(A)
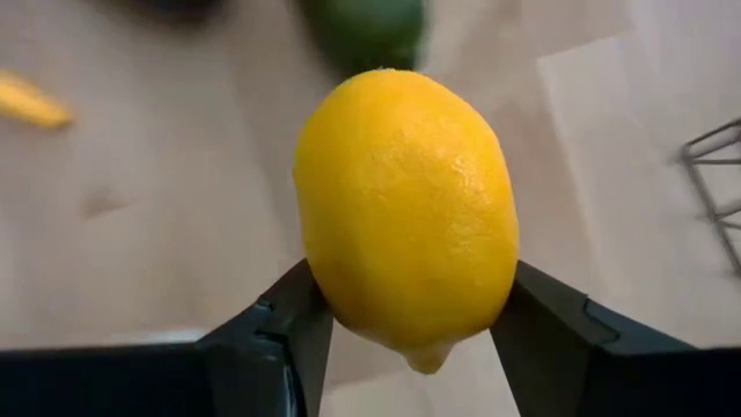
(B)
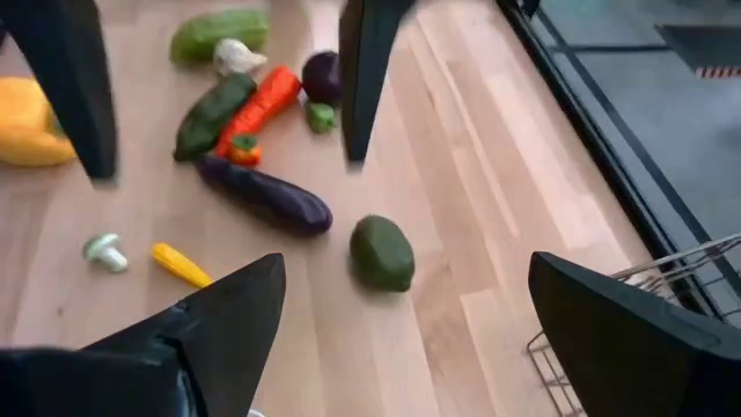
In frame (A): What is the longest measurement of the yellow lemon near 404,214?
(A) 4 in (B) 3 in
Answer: B
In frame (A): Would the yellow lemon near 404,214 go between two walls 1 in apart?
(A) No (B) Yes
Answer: A
